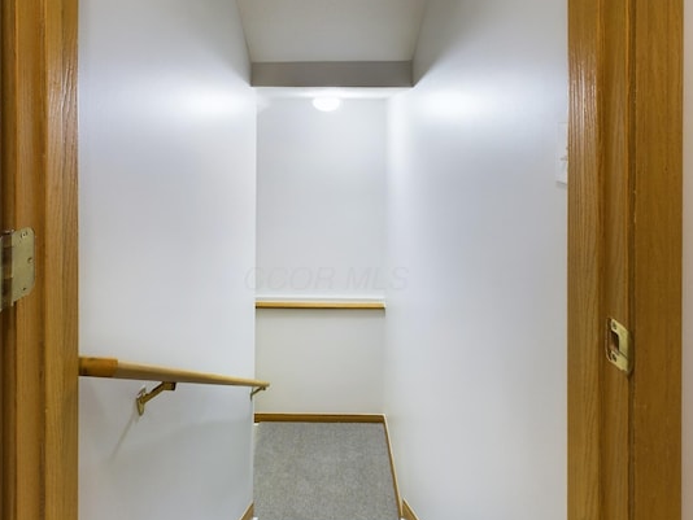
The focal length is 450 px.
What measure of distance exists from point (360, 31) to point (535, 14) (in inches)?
69.3

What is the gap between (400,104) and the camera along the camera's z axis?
316 cm

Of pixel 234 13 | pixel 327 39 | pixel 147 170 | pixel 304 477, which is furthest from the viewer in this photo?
pixel 304 477

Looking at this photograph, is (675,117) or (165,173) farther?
(165,173)

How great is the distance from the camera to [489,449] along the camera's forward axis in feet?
4.05

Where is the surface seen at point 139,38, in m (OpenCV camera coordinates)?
(-0.48, -0.51, 1.04)

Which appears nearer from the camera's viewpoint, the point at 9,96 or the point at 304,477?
the point at 9,96

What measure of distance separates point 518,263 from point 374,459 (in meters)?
2.76

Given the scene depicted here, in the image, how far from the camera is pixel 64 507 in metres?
0.61

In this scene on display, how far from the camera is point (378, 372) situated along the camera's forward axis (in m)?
3.98

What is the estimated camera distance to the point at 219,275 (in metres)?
1.82

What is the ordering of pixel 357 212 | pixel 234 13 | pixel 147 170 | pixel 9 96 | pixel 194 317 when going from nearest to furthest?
1. pixel 9 96
2. pixel 147 170
3. pixel 194 317
4. pixel 234 13
5. pixel 357 212

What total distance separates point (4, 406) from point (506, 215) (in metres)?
1.07

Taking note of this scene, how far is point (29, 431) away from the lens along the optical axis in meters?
0.54

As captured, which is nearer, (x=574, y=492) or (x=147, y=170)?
(x=574, y=492)

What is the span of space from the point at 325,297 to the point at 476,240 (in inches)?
107

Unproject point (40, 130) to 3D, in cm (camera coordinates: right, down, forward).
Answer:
(-39, -16, 56)

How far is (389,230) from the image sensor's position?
3.59 metres

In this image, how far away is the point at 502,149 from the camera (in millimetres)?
1180

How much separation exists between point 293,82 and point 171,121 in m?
1.74

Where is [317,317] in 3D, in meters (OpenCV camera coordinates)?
(-0.26, 0.51, 3.94)

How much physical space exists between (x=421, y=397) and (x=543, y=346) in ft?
4.38

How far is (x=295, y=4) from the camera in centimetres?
229
